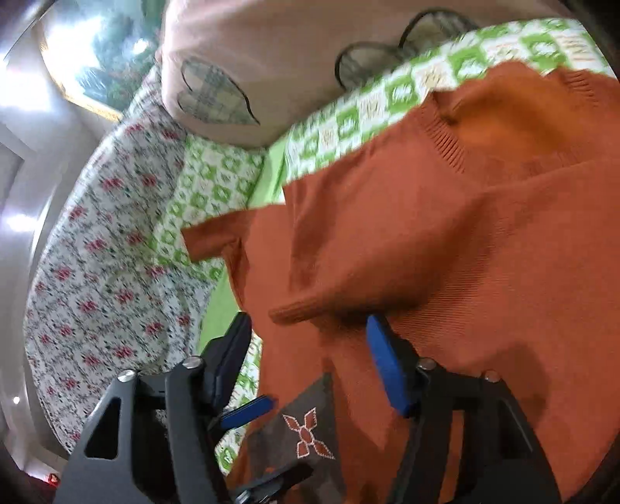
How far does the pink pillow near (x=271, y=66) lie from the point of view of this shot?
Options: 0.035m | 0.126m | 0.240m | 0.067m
0.240m
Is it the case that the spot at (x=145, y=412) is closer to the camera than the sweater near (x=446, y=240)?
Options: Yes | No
Yes
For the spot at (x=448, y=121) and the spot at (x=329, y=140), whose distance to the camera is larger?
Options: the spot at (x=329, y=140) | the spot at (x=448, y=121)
the spot at (x=329, y=140)
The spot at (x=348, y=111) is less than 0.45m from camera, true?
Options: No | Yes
Yes
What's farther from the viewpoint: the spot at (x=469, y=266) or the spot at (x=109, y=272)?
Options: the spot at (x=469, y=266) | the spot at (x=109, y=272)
the spot at (x=109, y=272)
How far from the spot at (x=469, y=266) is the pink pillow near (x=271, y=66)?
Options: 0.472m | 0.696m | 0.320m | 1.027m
0.320m
